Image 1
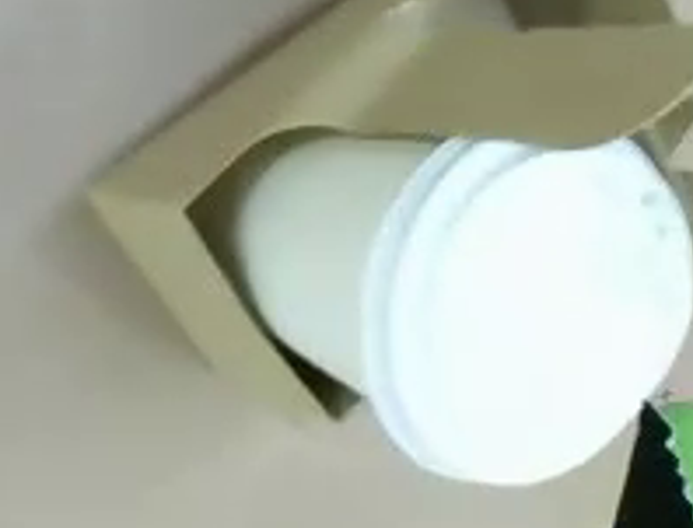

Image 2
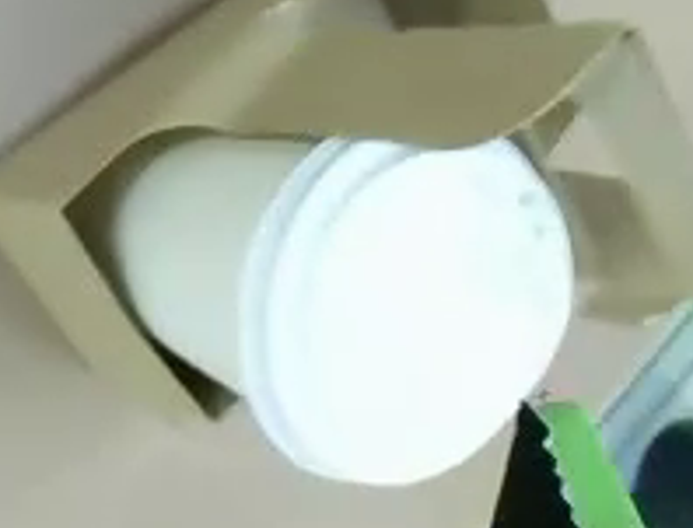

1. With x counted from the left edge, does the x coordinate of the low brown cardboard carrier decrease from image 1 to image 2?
yes
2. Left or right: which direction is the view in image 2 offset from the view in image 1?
right
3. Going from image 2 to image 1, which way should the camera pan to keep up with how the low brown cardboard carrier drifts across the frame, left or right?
right
